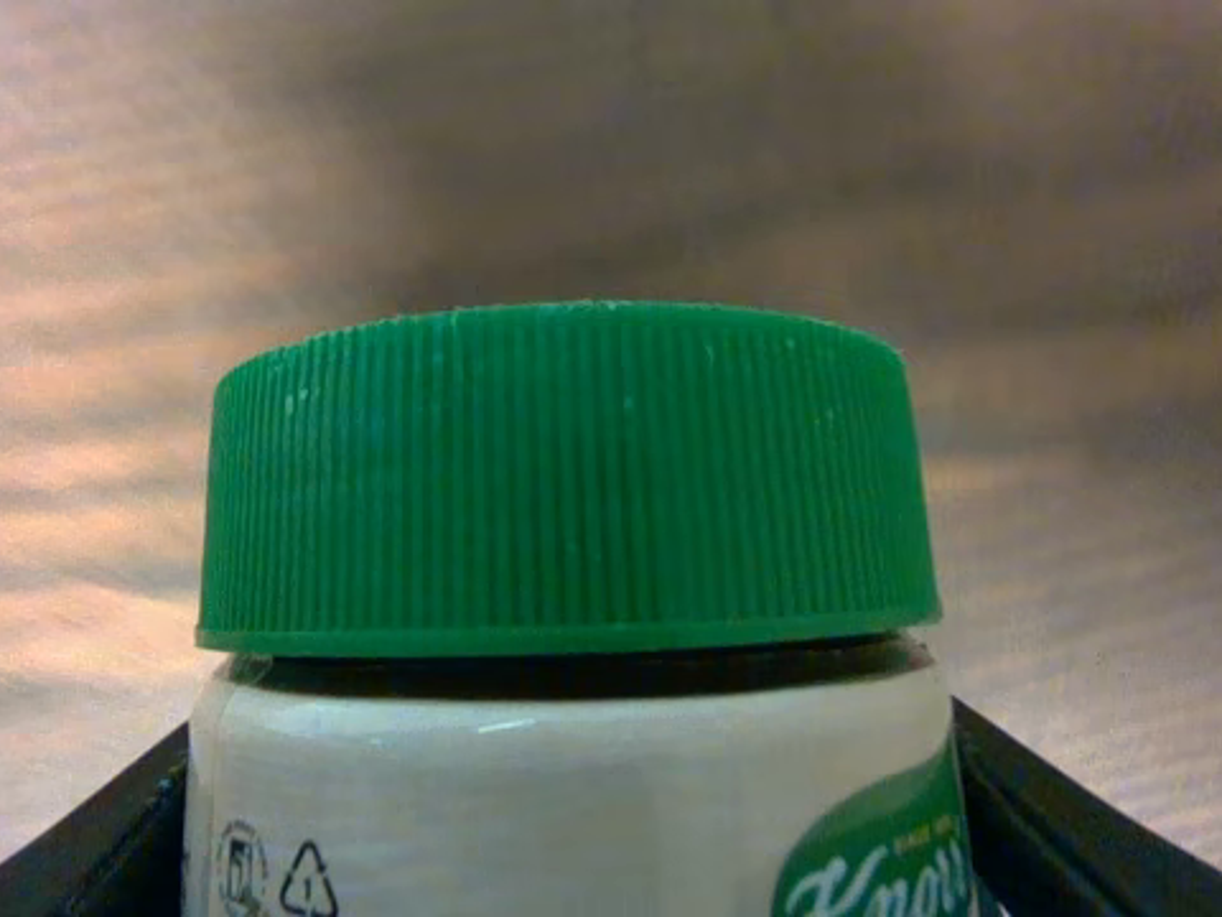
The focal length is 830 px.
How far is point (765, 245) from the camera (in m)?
0.14
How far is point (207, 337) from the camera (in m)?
0.14
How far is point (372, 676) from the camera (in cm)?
6.2
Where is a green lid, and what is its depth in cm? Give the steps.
Pixel: (574, 475)
Edges: (558, 304), (568, 650)
Apparent span = sqrt((568 - 558)^2 + (650 - 304)^2) = 346 px
Actual span: about 2.5 cm
Depth = focal length * actual span / apparent span = 830 * 2.5 / 346 = 6.0 cm
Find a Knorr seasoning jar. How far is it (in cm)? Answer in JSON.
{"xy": [574, 701], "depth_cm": 5.7}
